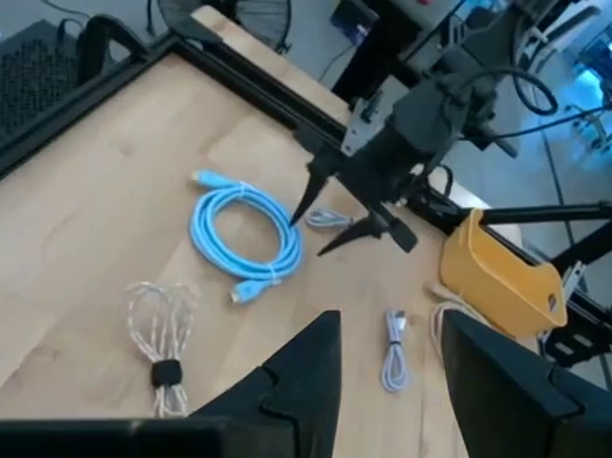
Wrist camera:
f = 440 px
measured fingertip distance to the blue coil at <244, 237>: 42.6 centimetres
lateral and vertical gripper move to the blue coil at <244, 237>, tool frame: left: 13.4 centimetres; down: 10.8 centimetres
